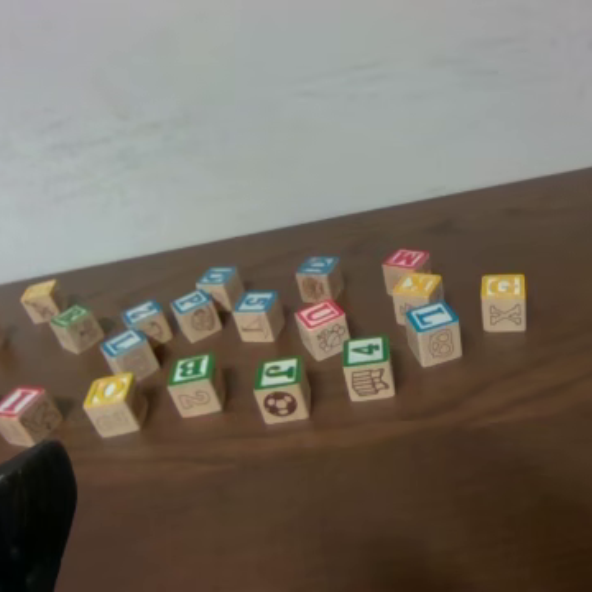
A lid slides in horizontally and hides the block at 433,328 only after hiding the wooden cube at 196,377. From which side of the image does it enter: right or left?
Left.
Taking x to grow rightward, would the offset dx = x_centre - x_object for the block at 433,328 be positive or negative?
Negative.
